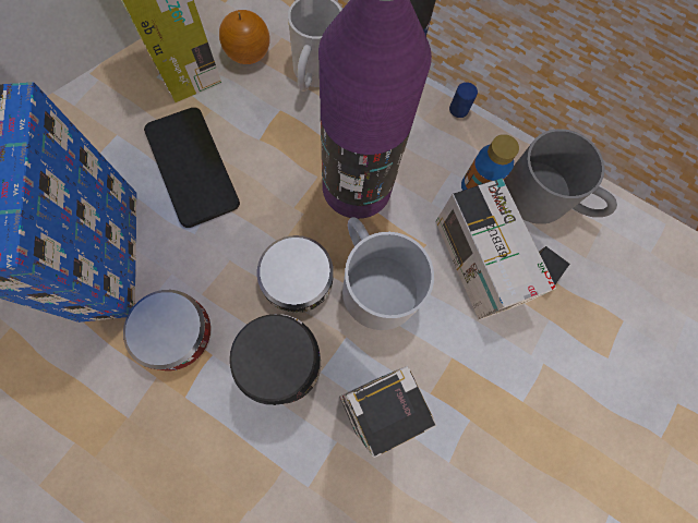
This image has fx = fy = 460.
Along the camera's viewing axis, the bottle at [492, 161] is 50 cm out.
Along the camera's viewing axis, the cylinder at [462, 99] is 58 cm out.
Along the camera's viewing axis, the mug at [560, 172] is 59 cm out.
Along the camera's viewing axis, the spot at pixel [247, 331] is 42 cm out.
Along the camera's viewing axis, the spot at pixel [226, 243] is 55 cm out.
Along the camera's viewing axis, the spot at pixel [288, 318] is 42 cm out.
